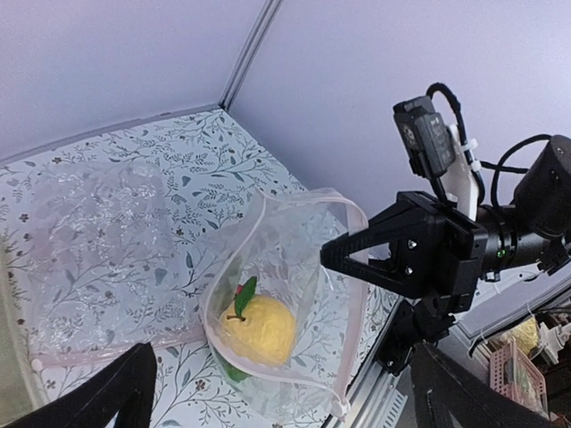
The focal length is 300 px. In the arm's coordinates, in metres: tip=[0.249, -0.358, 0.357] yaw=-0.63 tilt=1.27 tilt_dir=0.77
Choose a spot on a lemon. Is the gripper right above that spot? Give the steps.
Lemon: pixel (262, 338)
Going straight down, the gripper lands at: (158, 415)
Gap right in the image ≈ 0.052 m
Gap up in the image ≈ 0.063 m
Image right, in the arm's axes = (cos(yaw), sin(yaw)) = (cos(-0.63), sin(-0.63)) = (0.808, -0.589)
Image up, in the arm's axes = (-sin(yaw), cos(yaw)) = (0.589, 0.808)
Move = gap right · image right + gap up · image up = 0.052 · (0.808, -0.589) + 0.063 · (0.589, 0.808) = (0.079, 0.020) m
Goal = tip + move = (0.249, -0.358) + (0.079, 0.020) = (0.328, -0.338) m
Distance to move = √(0.079² + 0.020²) = 0.081 m
Lined up (within 0.02 m)? 0.081 ≥ 0.02, so no
